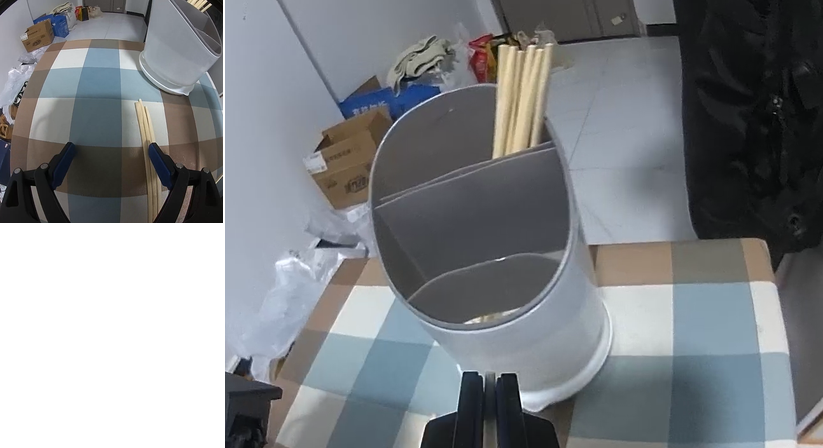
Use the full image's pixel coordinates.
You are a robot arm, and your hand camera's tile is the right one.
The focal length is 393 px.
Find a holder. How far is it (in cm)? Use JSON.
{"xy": [480, 248], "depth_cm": 23.3}
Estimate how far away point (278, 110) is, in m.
1.015
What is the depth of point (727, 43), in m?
0.224
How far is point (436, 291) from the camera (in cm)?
20.4
